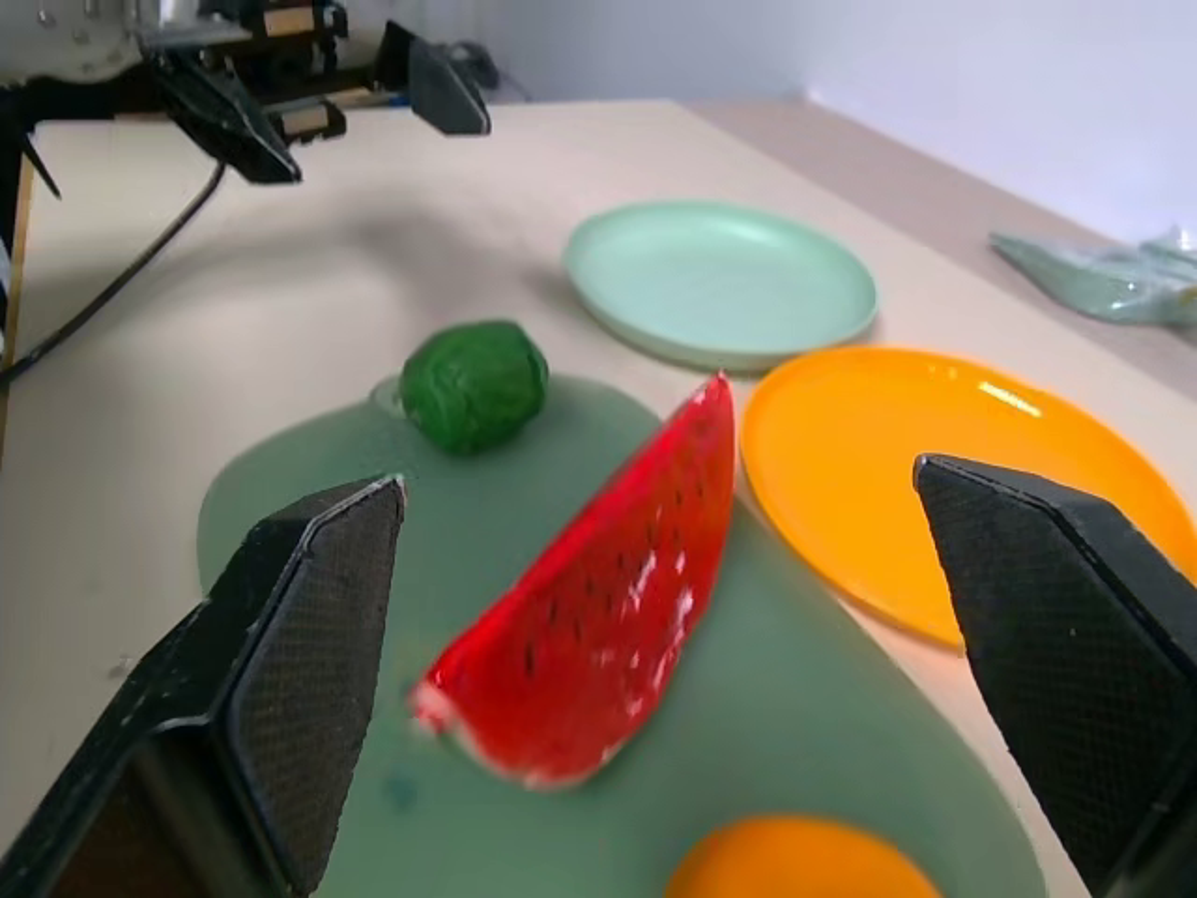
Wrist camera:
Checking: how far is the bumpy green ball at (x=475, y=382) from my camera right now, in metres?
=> That's 0.308 metres.
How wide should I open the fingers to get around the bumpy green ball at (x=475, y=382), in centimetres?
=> About 6.4 centimetres.
